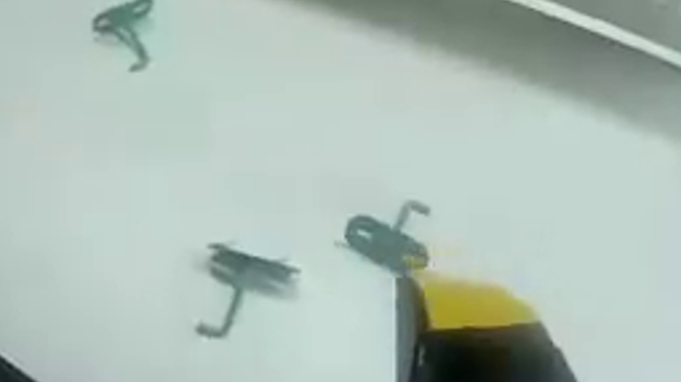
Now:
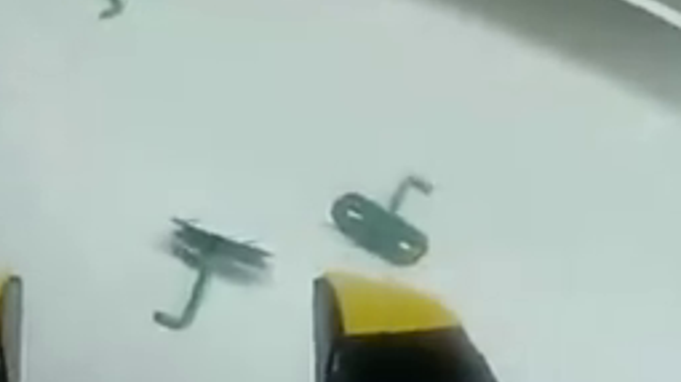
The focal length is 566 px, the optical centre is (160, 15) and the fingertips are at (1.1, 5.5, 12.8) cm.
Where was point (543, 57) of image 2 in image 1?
[525, 90]
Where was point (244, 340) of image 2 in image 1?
[278, 346]
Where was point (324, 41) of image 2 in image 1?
[332, 86]
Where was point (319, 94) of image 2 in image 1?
[328, 132]
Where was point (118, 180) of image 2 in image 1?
[156, 212]
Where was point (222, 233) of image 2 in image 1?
[255, 254]
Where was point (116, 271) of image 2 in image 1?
[157, 290]
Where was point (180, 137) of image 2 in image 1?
[208, 173]
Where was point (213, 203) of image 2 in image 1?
[242, 228]
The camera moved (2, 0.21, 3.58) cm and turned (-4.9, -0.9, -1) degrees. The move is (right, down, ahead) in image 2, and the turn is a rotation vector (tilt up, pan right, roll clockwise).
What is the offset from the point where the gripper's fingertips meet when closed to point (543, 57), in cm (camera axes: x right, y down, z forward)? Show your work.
In image 1: (525, 90)
Lens distortion: too large to triangulate
Depth by eye ≈ 27.5 cm
Right of the camera ≈ 22.3 cm
Down from the camera ≈ 2.5 cm
Offset = (right, down, depth) - fingertips = (22.3, 2.5, 27.5) - (1.1, 5.5, 12.8) = (21.2, -3.0, 14.7) cm
Between the fingers? no
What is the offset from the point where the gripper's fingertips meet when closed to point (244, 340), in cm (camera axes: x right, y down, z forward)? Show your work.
In image 1: (278, 346)
Lens distortion: too large to triangulate
Depth by eye ≈ 19.3 cm
Right of the camera ≈ 3.3 cm
Down from the camera ≈ 12.7 cm
Offset = (right, down, depth) - fingertips = (3.3, 12.7, 19.3) - (1.1, 5.5, 12.8) = (2.2, 7.2, 6.5) cm
Between the fingers? no
